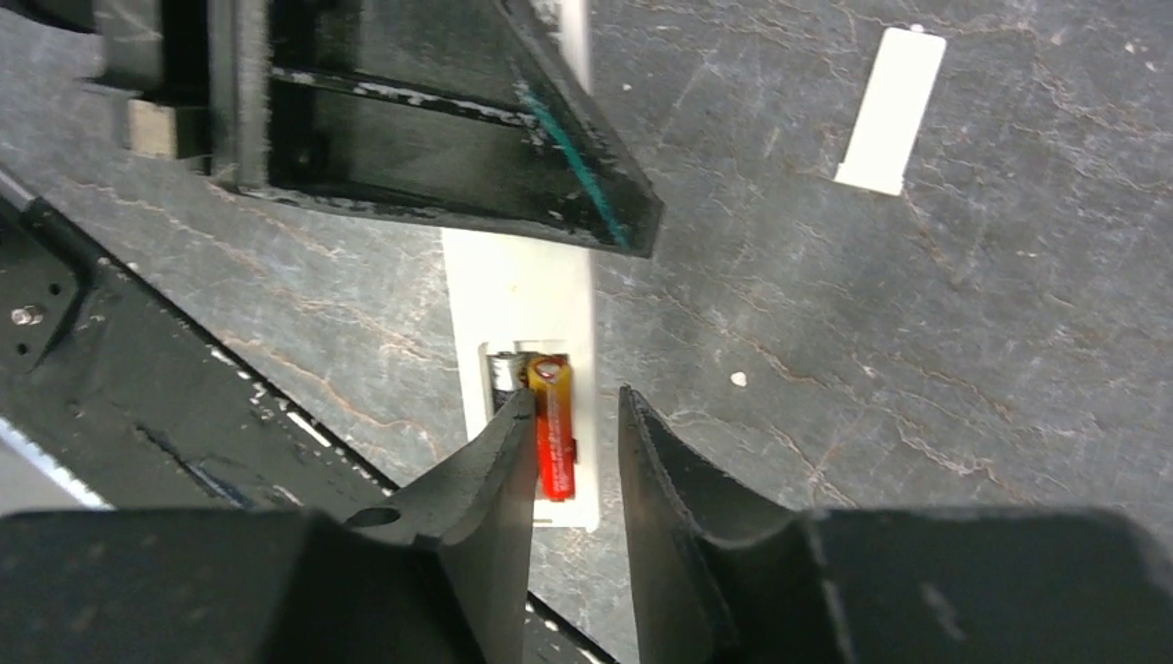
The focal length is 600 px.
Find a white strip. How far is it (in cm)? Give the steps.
Pixel: (910, 54)
Endpoints: (864, 102), (922, 119)
Size in pixels = sqrt((922 - 864)^2 + (119 - 102)^2) = 60 px
True size ≈ 2.4 cm
Distance from the camera = focal length * true size / size in pixels = 600 * 2.4 / 60 = 24.0 cm
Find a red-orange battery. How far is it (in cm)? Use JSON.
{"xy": [551, 376], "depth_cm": 15.1}
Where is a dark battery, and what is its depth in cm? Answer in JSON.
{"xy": [506, 363], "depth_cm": 15.2}
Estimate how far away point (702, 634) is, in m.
0.057
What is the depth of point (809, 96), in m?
0.245
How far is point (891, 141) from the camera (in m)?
0.240
